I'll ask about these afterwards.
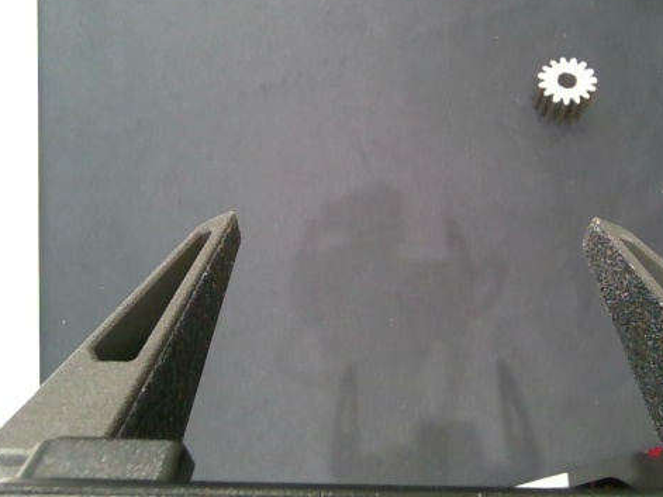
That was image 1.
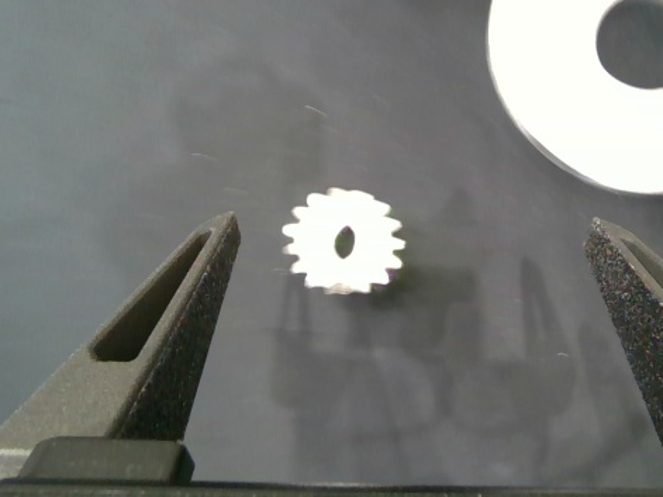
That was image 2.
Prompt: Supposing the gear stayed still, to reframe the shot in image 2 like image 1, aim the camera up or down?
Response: down

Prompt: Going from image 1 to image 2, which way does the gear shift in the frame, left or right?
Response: left

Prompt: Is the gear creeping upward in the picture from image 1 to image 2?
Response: no

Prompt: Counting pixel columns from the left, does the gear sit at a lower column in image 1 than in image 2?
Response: no

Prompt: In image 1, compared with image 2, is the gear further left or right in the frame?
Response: right

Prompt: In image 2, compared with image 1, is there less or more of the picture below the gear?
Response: less

